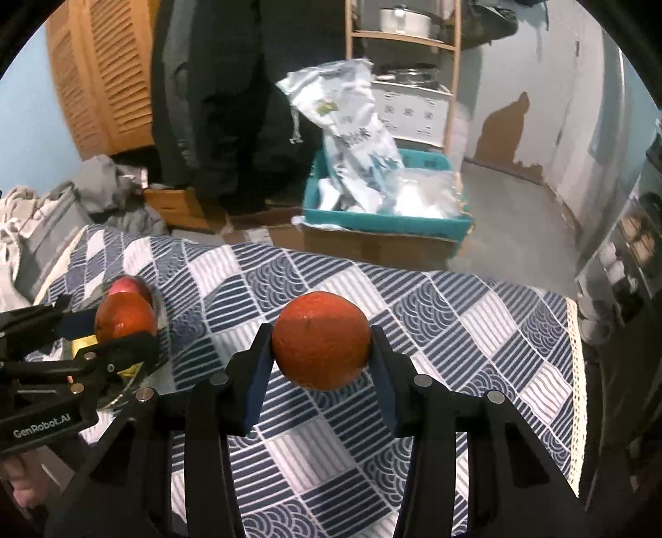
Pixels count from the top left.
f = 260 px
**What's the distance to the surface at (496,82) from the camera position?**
The camera is 0.864 meters from the surface at (496,82).

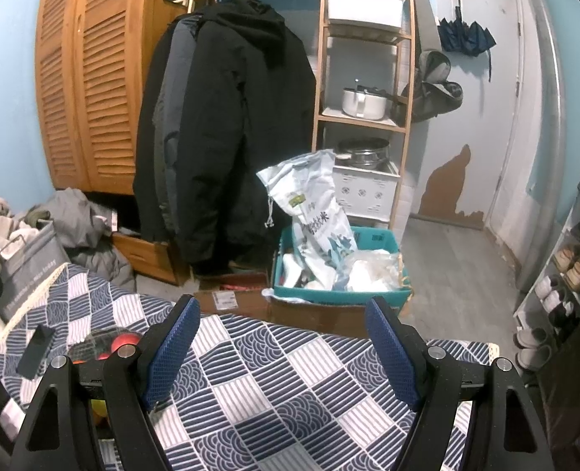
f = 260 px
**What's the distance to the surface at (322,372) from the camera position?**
The camera is 0.408 meters from the surface at (322,372).

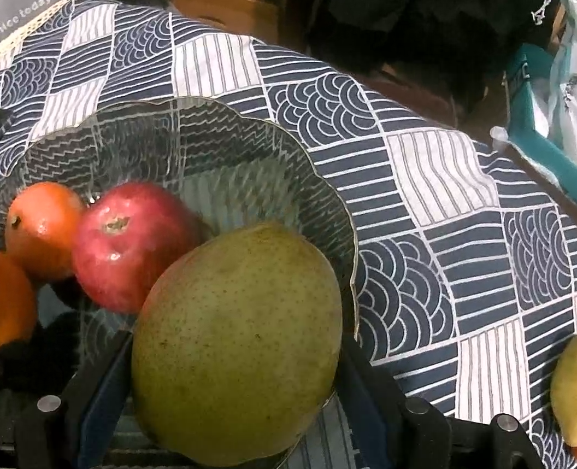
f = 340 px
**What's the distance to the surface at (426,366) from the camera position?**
The camera is 0.158 meters from the surface at (426,366).

